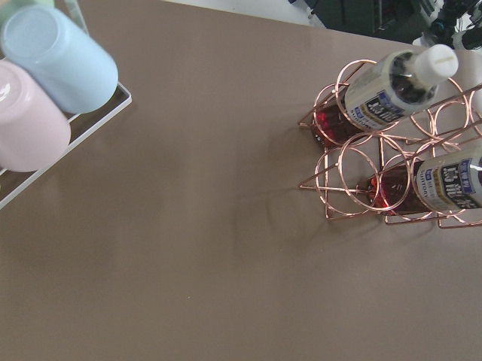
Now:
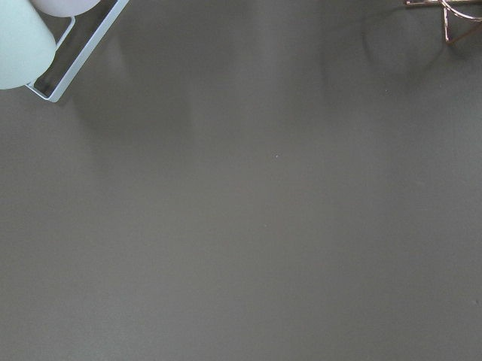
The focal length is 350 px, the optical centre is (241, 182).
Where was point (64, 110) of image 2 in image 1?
out of view
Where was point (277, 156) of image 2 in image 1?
[186, 299]
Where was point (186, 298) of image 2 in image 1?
out of view
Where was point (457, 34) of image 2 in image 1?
[335, 213]
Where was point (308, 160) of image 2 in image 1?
[213, 304]
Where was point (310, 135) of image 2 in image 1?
[217, 282]
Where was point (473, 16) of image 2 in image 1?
[346, 201]
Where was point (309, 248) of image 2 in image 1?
out of view
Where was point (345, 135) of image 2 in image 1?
[245, 285]
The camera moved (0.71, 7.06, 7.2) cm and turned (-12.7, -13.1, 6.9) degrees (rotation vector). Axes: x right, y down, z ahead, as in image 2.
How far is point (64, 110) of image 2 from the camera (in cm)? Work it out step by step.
Same point in image 1: out of view, so can't triangulate
Estimated depth ~ 36.7 cm
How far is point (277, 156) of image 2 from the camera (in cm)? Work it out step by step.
Same point in image 1: (186, 299)
Lens distortion: small
With the camera's turn undone = (186, 299) rotated by (12.7, 13.1, -6.9) degrees = (276, 218)
Parallax in y = 218 - 156 = 62 px
Pixels from centre = 218 - 182 = 36 px
Depth = (focal length * move down - pixels from centre * move ahead) / parallax = (350 * 7.06 - 36 * 7.2) / 62 = (2471 - 259.2) / 62 = 2211.8 / 62 = 35.7 cm
